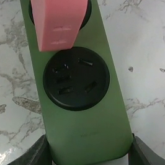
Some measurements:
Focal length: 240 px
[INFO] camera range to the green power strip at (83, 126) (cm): 12.8
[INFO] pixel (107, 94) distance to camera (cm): 13.4
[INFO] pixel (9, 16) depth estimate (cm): 18.1
